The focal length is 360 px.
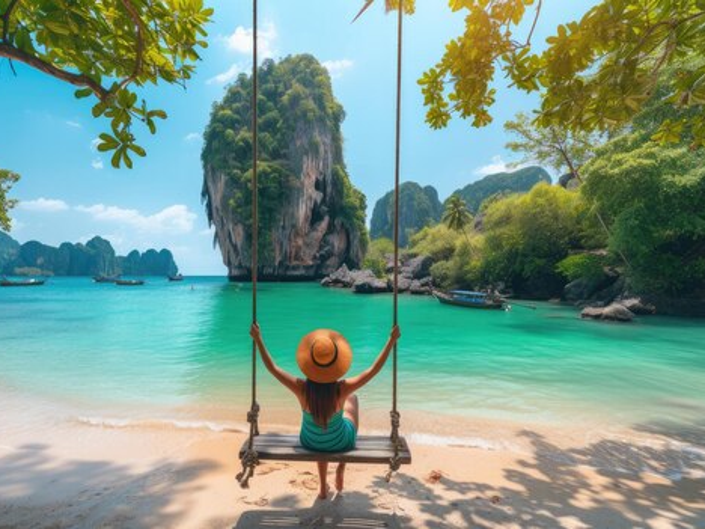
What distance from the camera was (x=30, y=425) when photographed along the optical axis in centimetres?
483

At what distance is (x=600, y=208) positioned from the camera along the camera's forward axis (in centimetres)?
2046

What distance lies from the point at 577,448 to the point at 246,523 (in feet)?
13.7

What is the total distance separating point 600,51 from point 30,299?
41718 mm

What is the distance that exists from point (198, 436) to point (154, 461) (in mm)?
790

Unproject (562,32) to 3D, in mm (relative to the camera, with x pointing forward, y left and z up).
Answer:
(3192, -1781, 1982)

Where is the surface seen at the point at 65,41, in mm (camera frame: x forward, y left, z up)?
(2597, 2172, 1681)

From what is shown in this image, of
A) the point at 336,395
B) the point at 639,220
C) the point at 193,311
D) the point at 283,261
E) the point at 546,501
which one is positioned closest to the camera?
the point at 336,395

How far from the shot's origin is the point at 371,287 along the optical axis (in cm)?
3337

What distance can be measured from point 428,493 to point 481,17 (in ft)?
14.6

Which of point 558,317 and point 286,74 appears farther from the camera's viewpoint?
point 286,74

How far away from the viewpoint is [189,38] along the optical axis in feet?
11.2

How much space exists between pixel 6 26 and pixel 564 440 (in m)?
6.89

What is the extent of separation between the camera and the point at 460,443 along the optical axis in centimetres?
460

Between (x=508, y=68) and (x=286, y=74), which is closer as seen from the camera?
(x=508, y=68)

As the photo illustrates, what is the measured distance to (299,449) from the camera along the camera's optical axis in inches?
105

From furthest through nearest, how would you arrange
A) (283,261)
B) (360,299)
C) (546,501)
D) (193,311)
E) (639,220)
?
1. (283,261)
2. (360,299)
3. (193,311)
4. (639,220)
5. (546,501)

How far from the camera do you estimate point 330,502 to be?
2993mm

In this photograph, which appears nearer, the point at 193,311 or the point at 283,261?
the point at 193,311

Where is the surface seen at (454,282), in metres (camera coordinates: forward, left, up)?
(33.30, -9.08, -1.66)

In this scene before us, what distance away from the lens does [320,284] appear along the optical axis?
4639cm

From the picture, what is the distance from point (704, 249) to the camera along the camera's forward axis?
19895mm

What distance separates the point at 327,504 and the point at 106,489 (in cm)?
208
